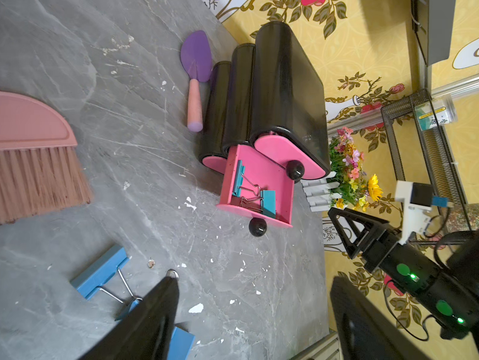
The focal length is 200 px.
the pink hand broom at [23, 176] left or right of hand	Left.
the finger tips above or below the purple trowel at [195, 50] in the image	Below.
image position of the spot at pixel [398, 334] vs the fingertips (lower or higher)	Lower.
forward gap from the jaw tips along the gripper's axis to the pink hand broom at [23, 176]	10.6 cm.
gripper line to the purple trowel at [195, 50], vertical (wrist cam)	11.4 cm up.
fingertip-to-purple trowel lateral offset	11.0 cm left.
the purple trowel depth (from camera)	39.3 cm.
